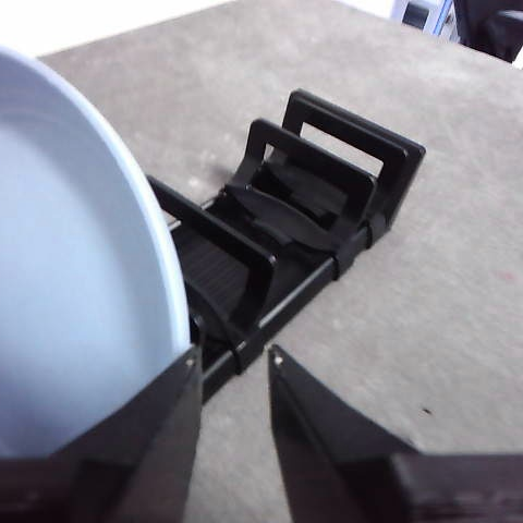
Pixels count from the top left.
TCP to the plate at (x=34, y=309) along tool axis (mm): 65
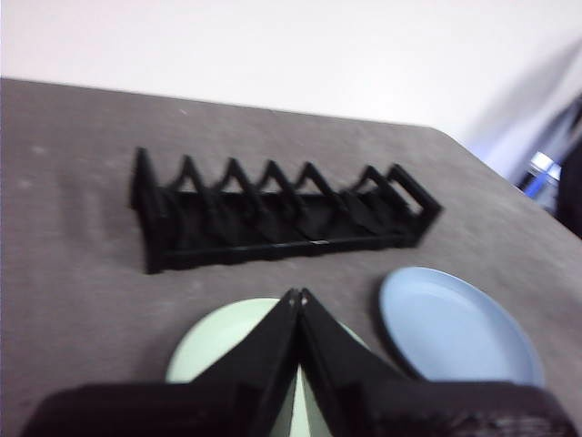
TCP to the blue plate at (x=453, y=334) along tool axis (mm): 307
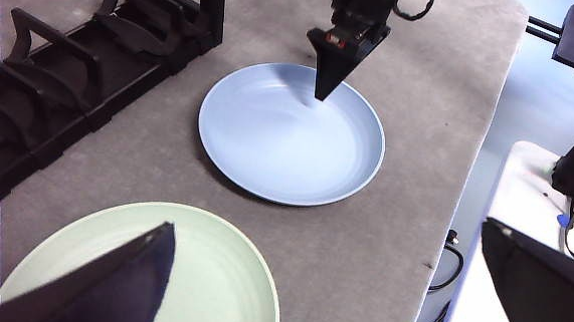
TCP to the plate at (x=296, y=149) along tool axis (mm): 346
